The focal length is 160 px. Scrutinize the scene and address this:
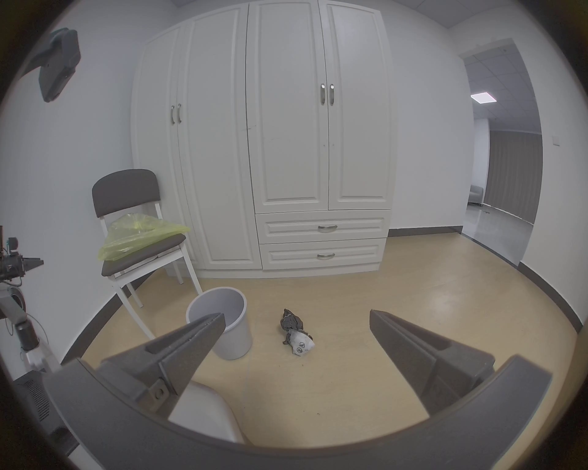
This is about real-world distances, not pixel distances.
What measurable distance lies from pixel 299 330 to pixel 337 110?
3.368 feet

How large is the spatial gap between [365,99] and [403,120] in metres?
0.902

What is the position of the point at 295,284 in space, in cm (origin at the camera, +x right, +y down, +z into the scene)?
(0.9, 30.7, 97.9)

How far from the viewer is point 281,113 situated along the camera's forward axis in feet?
2.120

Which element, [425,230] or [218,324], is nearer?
[218,324]

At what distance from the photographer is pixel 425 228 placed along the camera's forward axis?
1.519 metres

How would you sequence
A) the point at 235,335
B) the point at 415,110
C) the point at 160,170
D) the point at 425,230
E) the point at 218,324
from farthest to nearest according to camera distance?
1. the point at 425,230
2. the point at 415,110
3. the point at 160,170
4. the point at 235,335
5. the point at 218,324

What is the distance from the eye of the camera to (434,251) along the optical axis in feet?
3.934

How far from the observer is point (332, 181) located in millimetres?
790

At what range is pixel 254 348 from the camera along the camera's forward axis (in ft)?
1.905

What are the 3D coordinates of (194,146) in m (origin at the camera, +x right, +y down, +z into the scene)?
(-0.524, -0.467, 0.685)

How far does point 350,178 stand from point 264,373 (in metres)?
0.967

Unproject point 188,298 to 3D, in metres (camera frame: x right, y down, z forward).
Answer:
(-0.661, 0.396, 0.839)

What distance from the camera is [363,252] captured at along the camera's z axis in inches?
37.96

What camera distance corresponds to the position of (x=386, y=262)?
3.691ft

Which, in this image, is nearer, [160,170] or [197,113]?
[197,113]

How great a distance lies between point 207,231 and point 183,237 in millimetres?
260

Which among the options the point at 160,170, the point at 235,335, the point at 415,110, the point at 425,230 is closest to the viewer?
the point at 235,335

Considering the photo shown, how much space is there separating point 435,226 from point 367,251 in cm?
136.5

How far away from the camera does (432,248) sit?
1.263m

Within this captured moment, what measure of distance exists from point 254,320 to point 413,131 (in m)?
1.991

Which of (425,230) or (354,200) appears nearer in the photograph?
(354,200)

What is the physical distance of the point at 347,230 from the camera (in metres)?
0.902
